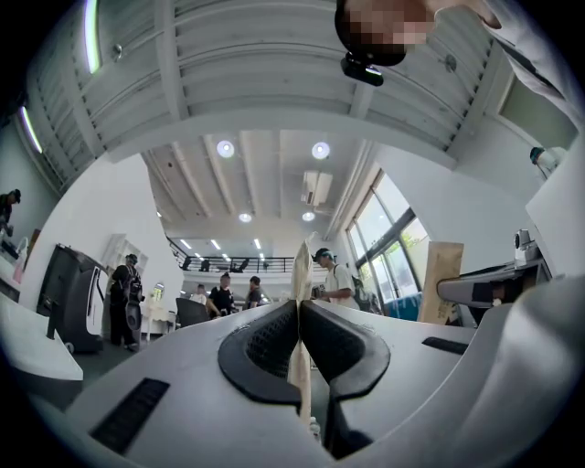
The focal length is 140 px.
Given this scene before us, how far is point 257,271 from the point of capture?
5.50 m

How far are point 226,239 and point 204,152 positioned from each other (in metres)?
3.74

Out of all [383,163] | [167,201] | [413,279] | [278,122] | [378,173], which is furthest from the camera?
[167,201]

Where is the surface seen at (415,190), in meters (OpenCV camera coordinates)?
(2.401, -0.846, 2.191)

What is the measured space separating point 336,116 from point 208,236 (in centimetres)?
668.6

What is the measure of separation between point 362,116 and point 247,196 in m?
5.64

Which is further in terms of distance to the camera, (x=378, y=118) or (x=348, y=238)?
(x=348, y=238)

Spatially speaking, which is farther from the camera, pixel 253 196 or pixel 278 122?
pixel 253 196

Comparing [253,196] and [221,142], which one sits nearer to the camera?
[221,142]

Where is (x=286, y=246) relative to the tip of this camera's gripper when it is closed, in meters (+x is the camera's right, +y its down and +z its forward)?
(-0.395, 0.548, 5.953)

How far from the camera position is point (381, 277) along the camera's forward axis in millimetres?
3606

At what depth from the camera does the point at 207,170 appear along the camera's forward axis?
4.60 m

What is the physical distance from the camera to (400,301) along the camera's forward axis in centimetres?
167.8

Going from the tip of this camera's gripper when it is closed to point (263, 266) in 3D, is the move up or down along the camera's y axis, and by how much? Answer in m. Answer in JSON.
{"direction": "down", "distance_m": 1.380}

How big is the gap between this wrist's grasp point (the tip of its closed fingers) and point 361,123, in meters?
1.62

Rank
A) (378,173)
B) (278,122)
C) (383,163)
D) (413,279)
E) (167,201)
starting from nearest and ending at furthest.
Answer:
(278,122), (413,279), (383,163), (378,173), (167,201)

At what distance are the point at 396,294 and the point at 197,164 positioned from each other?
7.73 meters

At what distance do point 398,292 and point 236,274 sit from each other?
5.59 meters

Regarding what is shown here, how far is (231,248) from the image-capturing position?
19.782 feet

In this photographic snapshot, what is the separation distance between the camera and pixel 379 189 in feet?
12.07

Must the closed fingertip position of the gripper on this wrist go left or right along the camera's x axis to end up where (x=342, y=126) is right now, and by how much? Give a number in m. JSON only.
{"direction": "right", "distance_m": 0.447}

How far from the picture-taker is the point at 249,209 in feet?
21.33

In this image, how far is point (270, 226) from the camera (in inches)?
255.53

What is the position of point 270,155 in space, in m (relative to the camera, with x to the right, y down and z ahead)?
(-0.884, -2.703, 4.443)

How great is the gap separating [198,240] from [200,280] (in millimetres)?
1991

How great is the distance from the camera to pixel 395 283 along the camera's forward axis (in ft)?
9.99

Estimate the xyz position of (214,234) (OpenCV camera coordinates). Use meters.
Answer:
(-3.806, 0.080, 5.961)
